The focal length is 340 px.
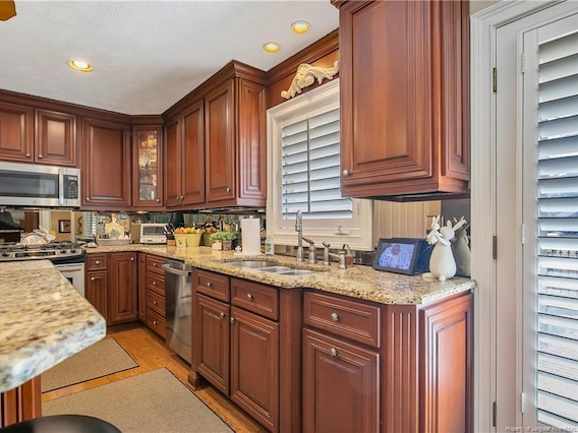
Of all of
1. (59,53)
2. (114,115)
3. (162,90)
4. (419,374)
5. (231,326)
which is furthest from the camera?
(114,115)

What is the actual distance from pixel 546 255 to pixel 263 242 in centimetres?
205

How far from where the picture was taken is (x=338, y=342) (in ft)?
4.93

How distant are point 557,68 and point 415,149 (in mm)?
594

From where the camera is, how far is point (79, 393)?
2306mm

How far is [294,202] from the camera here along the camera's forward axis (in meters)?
2.67

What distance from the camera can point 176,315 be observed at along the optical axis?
278 cm

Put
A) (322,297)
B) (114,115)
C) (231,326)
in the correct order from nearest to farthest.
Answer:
(322,297) → (231,326) → (114,115)

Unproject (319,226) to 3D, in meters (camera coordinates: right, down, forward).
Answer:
(0.21, 0.07, 2.45)

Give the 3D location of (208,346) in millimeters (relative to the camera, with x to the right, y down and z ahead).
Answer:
(-536, 860, 2283)

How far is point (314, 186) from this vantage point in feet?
8.13

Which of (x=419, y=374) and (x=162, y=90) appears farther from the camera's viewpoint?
(x=162, y=90)

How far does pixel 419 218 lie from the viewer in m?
1.93

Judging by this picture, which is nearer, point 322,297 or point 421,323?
point 421,323

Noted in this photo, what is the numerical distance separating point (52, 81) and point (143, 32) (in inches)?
56.3

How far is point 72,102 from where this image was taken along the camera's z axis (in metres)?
3.62

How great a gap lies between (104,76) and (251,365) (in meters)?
2.69

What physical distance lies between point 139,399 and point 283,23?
8.42ft

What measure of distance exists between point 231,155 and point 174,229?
182 cm

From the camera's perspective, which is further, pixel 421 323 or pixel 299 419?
pixel 299 419

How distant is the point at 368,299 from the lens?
136 centimetres

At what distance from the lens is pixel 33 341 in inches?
20.0

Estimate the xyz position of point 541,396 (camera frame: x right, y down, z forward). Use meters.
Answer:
(1.03, 0.73, 1.40)
